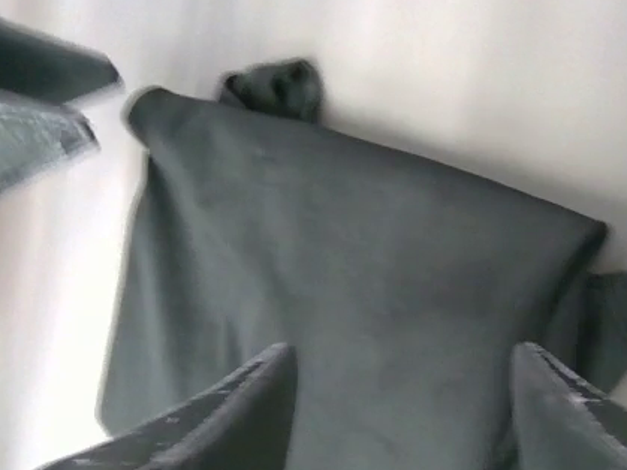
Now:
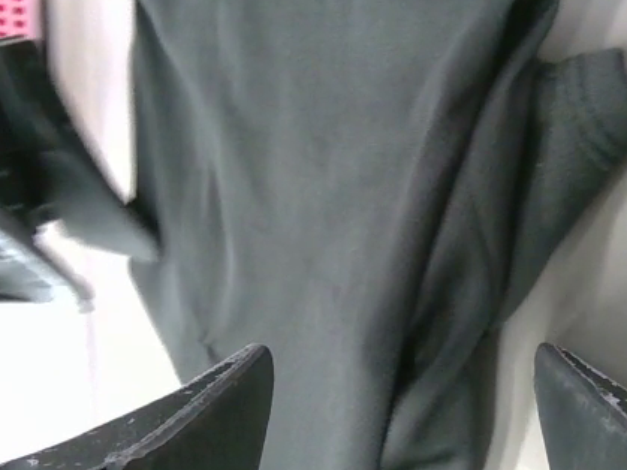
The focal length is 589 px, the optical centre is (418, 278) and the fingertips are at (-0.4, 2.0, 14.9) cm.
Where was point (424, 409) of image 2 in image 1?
out of view
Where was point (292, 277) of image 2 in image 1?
[330, 430]
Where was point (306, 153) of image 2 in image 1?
[359, 323]
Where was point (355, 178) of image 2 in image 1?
[418, 351]
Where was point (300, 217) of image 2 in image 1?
[345, 377]
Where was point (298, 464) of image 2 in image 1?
out of view
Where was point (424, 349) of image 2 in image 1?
out of view
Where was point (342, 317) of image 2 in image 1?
[400, 467]
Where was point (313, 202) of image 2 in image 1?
[364, 366]
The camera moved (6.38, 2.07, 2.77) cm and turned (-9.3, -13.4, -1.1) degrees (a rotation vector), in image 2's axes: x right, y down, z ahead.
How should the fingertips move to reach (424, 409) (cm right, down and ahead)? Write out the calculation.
In image 1: out of view, so can't triangulate
Depth by eye ≈ 15.8 cm
Right of the camera = (x - centre x) * depth / focal length = (424 - 418) * 15.8 / 589 = 0.2 cm
Down from the camera = (y - centre y) * depth / focal length = (409 - 278) * 15.8 / 589 = 3.5 cm
From the fingertips = (right, down, depth) - fingertips = (0.2, 3.5, 15.8) - (-0.4, 2.0, 14.9) = (0.6, 1.5, 0.9) cm
Between the fingers? maybe
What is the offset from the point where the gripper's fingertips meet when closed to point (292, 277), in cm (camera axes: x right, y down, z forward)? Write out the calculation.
In image 1: (330, 430)
Lens distortion: small
With the camera's turn undone = (330, 430) rotated by (9.3, 13.4, 1.1) degrees = (467, 330)
Parallax in x = 467 - 292 = 175 px
Pixels from centre = 467 - 418 = 49 px
Depth = (focal length * move right - pixels from centre * move ahead) / parallax = (589 * 6.38 - 49 * 2.77) / 175 = (3757.82 - 135.73) / 175 = 3622.09 / 175 = 20.7 cm
Right of the camera = (x - centre x) * depth / focal length = (292 - 418) * 20.7 / 589 = -4.4 cm
Down from the camera = (y - centre y) * depth / focal length = (277 - 278) * 20.7 / 589 = 0.0 cm
From the fingertips = (right, down, depth) - fingertips = (-4.4, 0.0, 20.7) - (-0.4, 2.0, 14.9) = (-4.0, -2.0, 5.8) cm
Between the fingers? no
